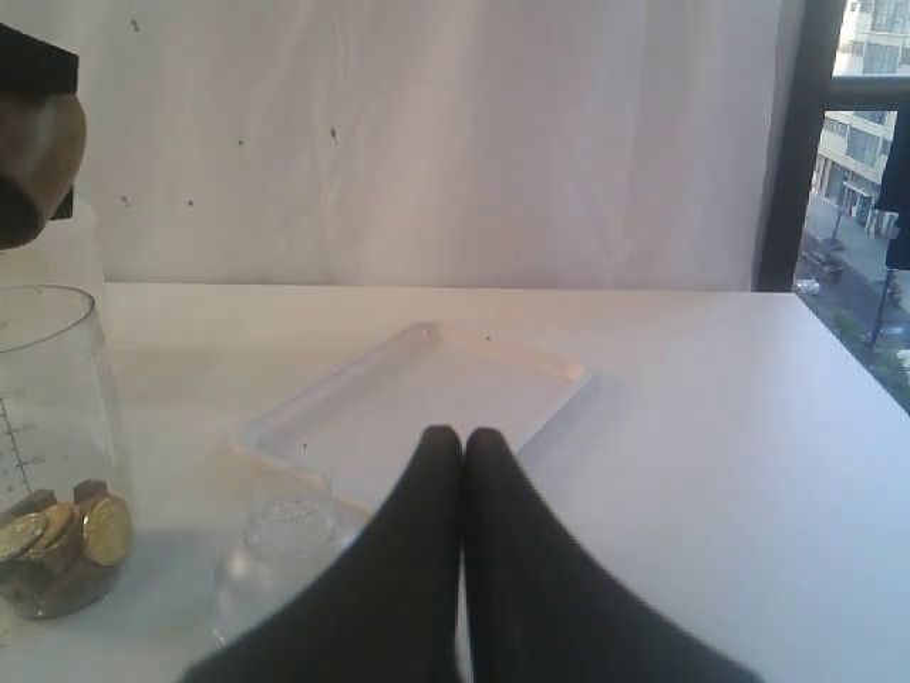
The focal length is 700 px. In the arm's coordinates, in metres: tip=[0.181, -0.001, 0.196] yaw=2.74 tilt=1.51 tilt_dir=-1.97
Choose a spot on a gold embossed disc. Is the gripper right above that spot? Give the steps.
Gold embossed disc: pixel (105, 527)
Spot straight below the gripper: below the image
Offset right in the image ≈ -0.180 m
Offset up in the image ≈ 0.189 m
Image right, in the arm's axes = (cos(yaw), sin(yaw)) = (cos(2.74), sin(2.74)) = (-0.920, 0.391)
Image up, in the arm's axes = (-sin(yaw), cos(yaw)) = (-0.391, -0.920)
Move = offset right × image right + offset up × image up = -0.180 × (-0.920, 0.391) + 0.189 × (-0.391, -0.920) = (0.092, -0.244) m
Goal = tip + move = (0.181, -0.001) + (0.092, -0.244) = (0.273, -0.245) m
Distance to move = √(0.092² + (-0.244)²) = 0.261 m
Lined up (within 0.02 m)? 0.261 ≥ 0.02, so no
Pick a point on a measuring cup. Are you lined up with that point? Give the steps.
Measuring cup: pixel (64, 458)
Spot straight below the gripper: below the image
Offset right in the image ≈ -0.187 m
Offset up in the image ≈ 0.185 m
Image right, in the arm's axes = (cos(yaw), sin(yaw)) = (cos(2.74), sin(2.74)) = (-0.920, 0.391)
Image up, in the arm's axes = (-sin(yaw), cos(yaw)) = (-0.391, -0.920)
Move = offset right × image right + offset up × image up = -0.187 × (-0.920, 0.391) + 0.185 × (-0.391, -0.920) = (0.100, -0.243) m
Goal = tip + move = (0.181, -0.001) + (0.100, -0.243) = (0.281, -0.244) m
Distance to move = √(0.100² + (-0.243)²) = 0.263 m
Lined up (within 0.02 m)? 0.263 ≥ 0.02, so no
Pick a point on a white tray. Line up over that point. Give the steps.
White tray: pixel (351, 427)
Spot straight below the gripper: below the image
Offset right in the image ≈ -0.078 m
Offset up in the image ≈ 0.336 m
Image right, in the arm's axes = (cos(yaw), sin(yaw)) = (cos(2.74), sin(2.74)) = (-0.920, 0.391)
Image up, in the arm's axes = (-sin(yaw), cos(yaw)) = (-0.391, -0.920)
Move = offset right × image right + offset up × image up = -0.078 × (-0.920, 0.391) + 0.336 × (-0.391, -0.920) = (-0.060, -0.340) m
Goal = tip + move = (0.181, -0.001) + (-0.060, -0.340) = (0.121, -0.341) m
Distance to move = √((-0.060)² + (-0.340)²) = 0.345 m
Lined up already (within 0.02 m)? 0.345 ≥ 0.02, so no
